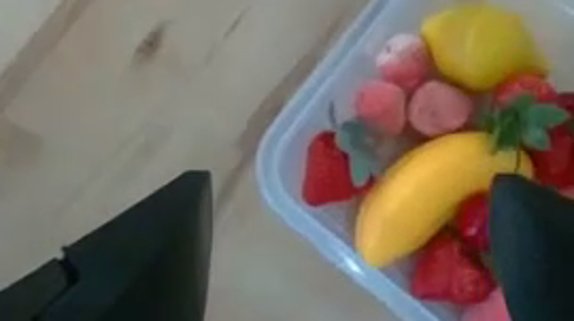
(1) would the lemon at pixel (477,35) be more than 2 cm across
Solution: yep
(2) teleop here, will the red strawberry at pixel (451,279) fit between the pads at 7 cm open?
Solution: yep
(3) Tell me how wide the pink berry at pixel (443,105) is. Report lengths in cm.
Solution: 2.8
